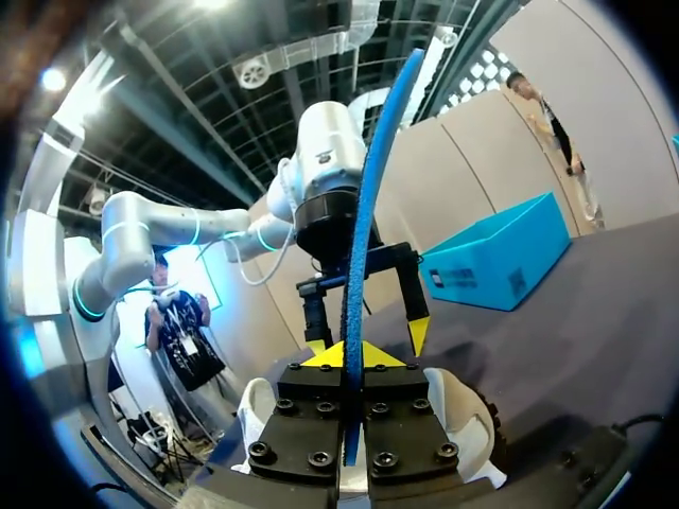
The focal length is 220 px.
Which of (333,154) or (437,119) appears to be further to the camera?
(437,119)

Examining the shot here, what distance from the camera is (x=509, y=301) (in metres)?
0.327

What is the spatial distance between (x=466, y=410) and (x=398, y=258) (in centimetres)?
15.3

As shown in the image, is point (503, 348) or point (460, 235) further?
point (460, 235)

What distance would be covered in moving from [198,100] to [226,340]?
4.469 m

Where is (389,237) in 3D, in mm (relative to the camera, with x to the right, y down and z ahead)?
(286, -196, 1802)

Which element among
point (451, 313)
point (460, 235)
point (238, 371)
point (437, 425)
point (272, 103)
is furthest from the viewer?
point (272, 103)

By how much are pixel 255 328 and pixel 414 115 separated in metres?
6.510

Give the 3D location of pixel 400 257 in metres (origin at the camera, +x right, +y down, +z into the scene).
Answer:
(0.045, -0.004, 0.219)

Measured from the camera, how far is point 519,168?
149.8 centimetres

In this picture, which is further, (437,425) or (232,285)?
(232,285)

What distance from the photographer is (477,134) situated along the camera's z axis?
1.596 metres

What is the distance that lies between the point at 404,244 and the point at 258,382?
180mm

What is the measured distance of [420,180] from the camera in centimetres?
179.5

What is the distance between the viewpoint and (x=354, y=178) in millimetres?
246

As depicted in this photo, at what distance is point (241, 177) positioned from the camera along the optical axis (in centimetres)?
546.8

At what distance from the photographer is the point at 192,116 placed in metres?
2.961

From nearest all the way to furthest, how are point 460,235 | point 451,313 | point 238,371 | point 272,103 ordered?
point 451,313, point 460,235, point 238,371, point 272,103

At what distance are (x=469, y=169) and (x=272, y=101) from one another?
4.655 meters

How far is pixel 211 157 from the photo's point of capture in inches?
160.49

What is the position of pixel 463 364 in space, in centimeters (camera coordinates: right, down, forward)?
(16.1, 15.4, 27.9)

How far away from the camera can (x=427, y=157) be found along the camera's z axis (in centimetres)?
176.8

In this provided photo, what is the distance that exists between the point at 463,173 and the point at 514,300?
1.778 m
